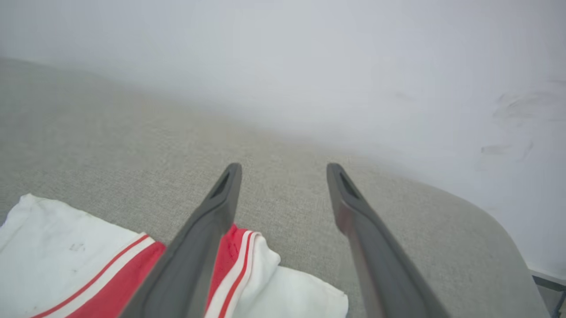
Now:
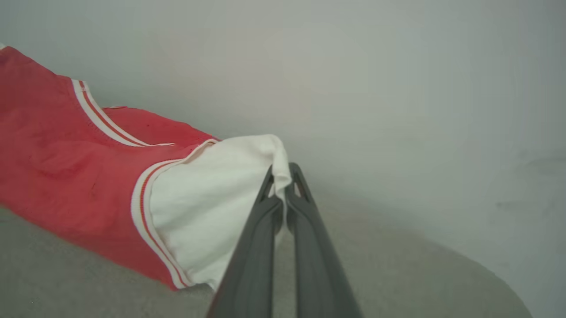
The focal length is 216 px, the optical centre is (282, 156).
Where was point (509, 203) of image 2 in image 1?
[520, 147]
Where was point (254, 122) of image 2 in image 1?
[272, 84]
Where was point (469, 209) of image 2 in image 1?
[481, 156]
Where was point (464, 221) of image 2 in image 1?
[477, 169]
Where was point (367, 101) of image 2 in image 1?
[380, 53]
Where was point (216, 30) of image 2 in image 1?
out of view
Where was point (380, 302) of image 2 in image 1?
[396, 222]
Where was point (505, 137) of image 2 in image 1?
[514, 79]
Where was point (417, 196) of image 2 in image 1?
[430, 146]
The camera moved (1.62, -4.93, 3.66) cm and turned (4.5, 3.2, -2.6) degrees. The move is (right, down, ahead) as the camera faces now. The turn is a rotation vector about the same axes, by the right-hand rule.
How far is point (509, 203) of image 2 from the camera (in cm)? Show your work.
Match in image 1: (520, 147)
Lens distortion: too large to triangulate
Depth by eye ≈ 36.1 cm
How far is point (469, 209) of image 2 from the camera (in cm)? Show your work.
Match in image 1: (481, 156)
Lens distortion: too large to triangulate
Depth by eye ≈ 39.0 cm
